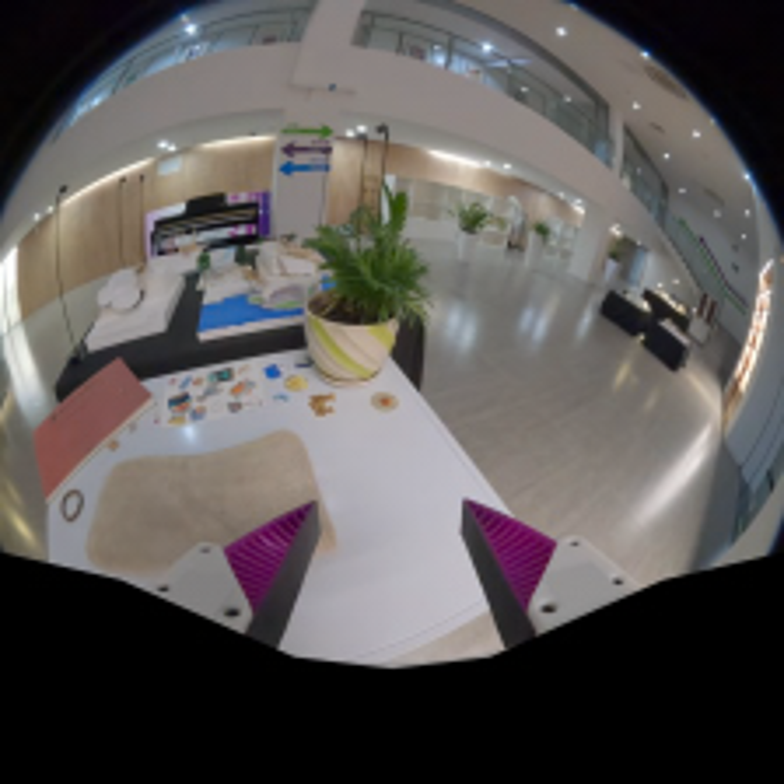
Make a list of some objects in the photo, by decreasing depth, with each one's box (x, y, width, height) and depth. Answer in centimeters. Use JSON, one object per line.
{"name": "potted green plant", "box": [525, 220, 28, 46], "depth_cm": 529.1}
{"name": "potted green plant", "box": [448, 203, 46, 56], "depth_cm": 433.5}
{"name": "sticker sheet", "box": [158, 360, 104, 67], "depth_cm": 52.4}
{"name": "potted green plant", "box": [304, 186, 126, 199], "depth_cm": 47.1}
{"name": "beige cloth mat", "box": [88, 430, 248, 148], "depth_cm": 28.9}

